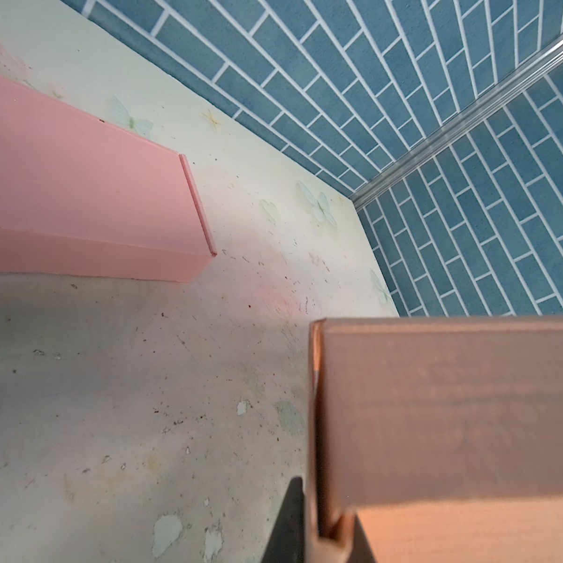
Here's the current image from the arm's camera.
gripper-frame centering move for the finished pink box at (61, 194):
left: 15.0 centimetres, then up: 6.0 centimetres
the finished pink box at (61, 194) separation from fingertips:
21.3 centimetres
